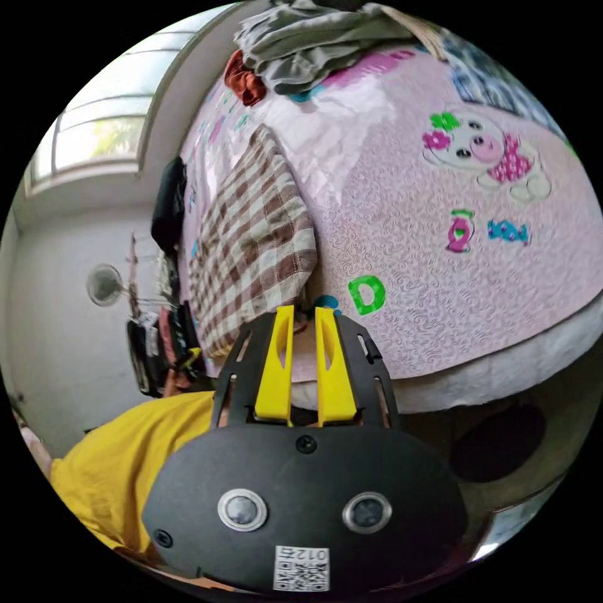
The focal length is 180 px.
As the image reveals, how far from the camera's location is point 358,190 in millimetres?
163

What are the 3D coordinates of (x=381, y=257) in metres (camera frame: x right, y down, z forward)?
(0.078, -0.048, 0.158)

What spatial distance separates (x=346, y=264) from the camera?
0.186m

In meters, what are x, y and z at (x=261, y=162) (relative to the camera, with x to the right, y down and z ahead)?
(-0.075, -0.269, 0.256)

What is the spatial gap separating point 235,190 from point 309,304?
0.291m

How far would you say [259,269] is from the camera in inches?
9.81

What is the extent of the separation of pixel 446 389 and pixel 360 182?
23.4 centimetres

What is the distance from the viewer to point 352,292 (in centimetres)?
18.6

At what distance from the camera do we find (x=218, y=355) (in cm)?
49.0

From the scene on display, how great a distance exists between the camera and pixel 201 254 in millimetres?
460

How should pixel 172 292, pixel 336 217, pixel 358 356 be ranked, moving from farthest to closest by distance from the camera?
pixel 172 292
pixel 336 217
pixel 358 356

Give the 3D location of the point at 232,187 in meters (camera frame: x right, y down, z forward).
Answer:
(-0.150, -0.258, 0.310)

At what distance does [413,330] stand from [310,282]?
13.7 centimetres

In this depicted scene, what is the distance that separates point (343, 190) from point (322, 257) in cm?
8.6

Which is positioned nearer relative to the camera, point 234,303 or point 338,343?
point 338,343

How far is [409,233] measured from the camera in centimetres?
13.7

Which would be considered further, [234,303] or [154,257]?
[154,257]

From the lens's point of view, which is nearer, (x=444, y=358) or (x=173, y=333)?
(x=444, y=358)

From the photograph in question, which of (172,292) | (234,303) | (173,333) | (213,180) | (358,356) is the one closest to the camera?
(358,356)

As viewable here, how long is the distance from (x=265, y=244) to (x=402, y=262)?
17.9cm

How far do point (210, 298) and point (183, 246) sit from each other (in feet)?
2.105

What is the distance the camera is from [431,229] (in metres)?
0.122

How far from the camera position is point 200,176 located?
21.70 inches
